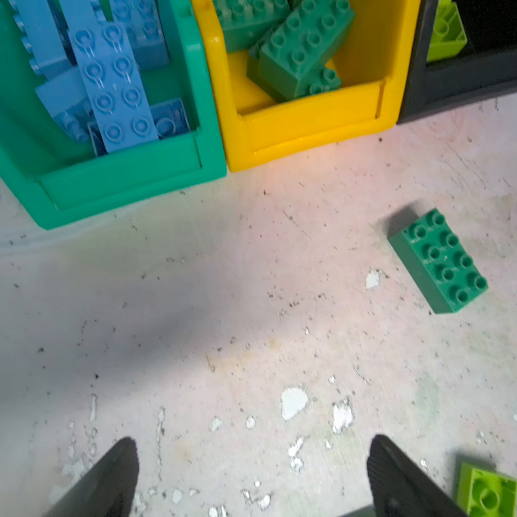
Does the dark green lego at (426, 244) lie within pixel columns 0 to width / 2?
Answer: no
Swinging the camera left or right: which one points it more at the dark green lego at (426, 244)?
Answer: right
